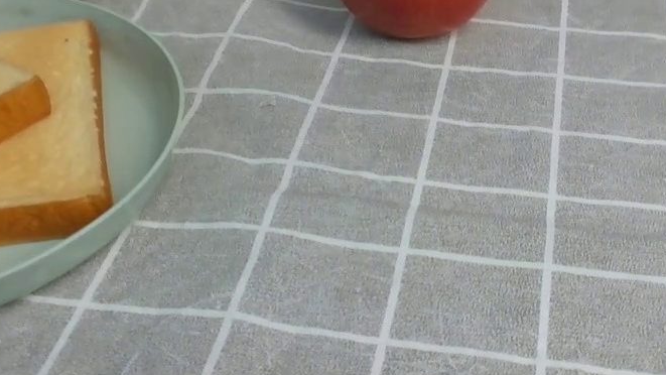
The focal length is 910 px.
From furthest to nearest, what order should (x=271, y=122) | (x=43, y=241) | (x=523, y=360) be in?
(x=271, y=122) → (x=43, y=241) → (x=523, y=360)

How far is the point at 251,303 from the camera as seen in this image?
0.945 ft

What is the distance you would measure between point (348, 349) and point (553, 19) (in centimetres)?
21.3

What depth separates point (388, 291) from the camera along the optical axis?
0.952ft

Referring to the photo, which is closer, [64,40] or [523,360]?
[523,360]

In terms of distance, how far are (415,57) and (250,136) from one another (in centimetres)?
8.6

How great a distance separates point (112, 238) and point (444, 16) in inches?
6.59

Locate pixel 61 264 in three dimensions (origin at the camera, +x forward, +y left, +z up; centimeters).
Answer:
(29.1, 8.4, -2.4)

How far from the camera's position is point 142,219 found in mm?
323

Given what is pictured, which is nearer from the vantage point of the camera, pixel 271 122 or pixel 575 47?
pixel 271 122

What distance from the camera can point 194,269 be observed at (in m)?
0.30

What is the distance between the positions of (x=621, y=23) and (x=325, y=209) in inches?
7.15

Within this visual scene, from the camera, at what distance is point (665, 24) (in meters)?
0.41

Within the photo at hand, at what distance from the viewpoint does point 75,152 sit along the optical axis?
0.32m

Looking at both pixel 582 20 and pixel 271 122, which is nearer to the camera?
pixel 271 122

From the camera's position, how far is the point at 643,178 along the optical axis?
12.93 inches

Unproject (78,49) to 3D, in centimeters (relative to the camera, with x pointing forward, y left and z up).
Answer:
(36.9, 9.9, 5.3)

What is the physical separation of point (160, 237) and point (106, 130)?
58mm

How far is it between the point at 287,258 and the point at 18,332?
0.09 meters

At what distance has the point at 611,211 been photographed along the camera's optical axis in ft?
1.03

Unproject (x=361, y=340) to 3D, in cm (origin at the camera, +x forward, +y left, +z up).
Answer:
(27.6, -0.9, -4.6)

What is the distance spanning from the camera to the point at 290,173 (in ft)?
1.11

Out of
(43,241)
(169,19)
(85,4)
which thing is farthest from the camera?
(169,19)
